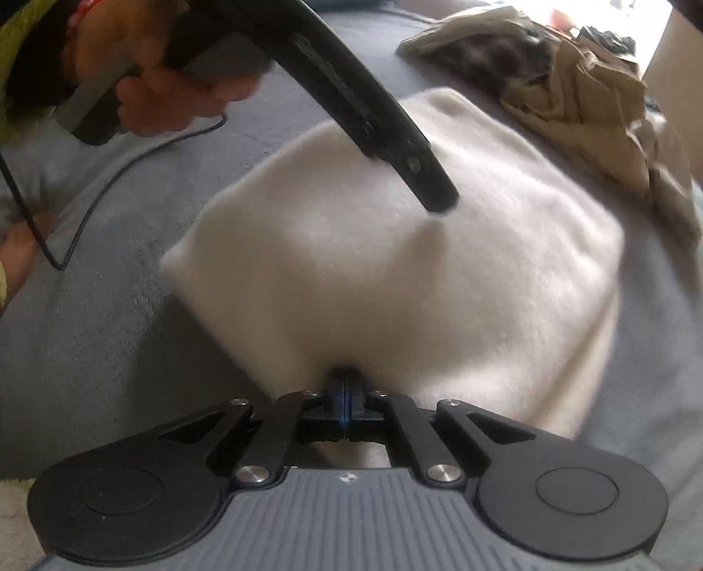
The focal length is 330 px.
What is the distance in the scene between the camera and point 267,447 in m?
0.068

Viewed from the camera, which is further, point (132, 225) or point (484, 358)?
point (132, 225)

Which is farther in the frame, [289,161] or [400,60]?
[400,60]

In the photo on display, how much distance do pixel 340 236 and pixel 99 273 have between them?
171mm

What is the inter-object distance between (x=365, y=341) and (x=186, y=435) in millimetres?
88

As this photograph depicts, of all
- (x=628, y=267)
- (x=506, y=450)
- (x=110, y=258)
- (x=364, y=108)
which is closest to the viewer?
(x=506, y=450)

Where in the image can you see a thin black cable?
(94, 206)

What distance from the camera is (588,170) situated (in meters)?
0.313

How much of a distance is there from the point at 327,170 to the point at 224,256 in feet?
0.248

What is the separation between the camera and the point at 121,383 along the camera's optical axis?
0.143 m

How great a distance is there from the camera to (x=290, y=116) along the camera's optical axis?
0.944ft

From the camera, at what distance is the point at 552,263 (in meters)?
0.160

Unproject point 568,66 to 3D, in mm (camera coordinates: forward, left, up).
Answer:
(278, -293, 321)

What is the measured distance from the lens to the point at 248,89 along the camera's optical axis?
13.3 cm

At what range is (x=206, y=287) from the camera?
15.1cm

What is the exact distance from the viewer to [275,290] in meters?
0.148

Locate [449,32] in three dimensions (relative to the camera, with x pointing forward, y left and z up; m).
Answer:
(0.369, -0.155, 0.432)

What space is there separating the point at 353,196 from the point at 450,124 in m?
0.133
